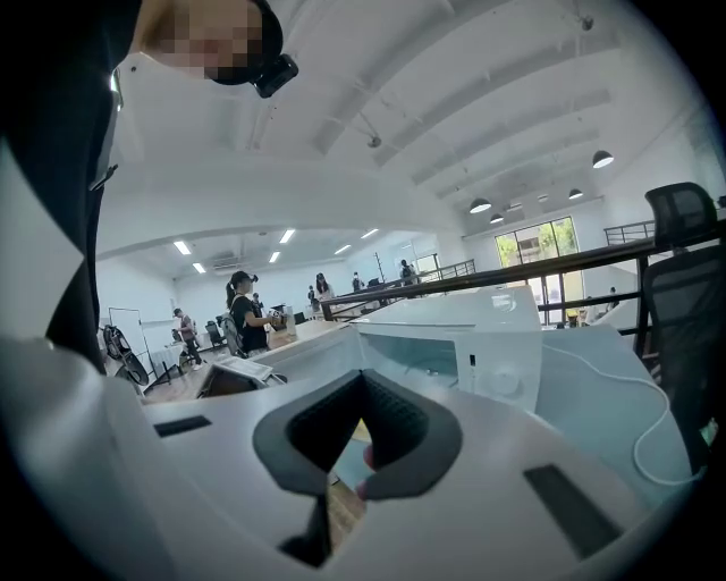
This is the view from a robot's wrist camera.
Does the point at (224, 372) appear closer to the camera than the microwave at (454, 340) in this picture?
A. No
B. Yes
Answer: B.
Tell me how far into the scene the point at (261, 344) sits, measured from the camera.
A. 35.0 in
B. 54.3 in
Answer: B.
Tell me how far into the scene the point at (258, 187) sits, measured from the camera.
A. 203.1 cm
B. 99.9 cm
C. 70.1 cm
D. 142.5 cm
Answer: A.
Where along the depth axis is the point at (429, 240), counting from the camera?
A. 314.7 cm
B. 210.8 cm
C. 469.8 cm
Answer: C.
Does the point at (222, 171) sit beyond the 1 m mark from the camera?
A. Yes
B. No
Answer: A.
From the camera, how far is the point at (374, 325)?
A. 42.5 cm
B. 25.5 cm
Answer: A.
